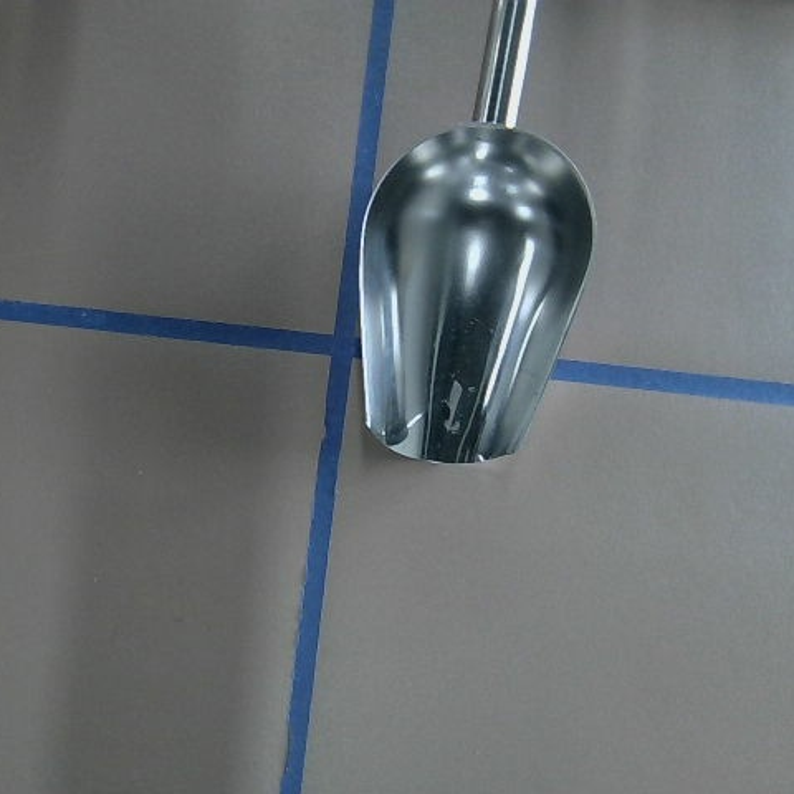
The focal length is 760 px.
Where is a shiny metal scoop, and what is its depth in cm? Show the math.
Pixel: (482, 315)
Endpoints: (477, 90), (477, 462)
Apparent size = 462 - 90 = 372 px
True size ~ 16.1 cm
Depth = focal length * true size / apparent size = 760 * 16.1 / 372 = 32.9 cm
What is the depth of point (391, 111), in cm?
36.8
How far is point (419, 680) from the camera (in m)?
0.36
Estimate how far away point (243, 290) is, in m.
0.37
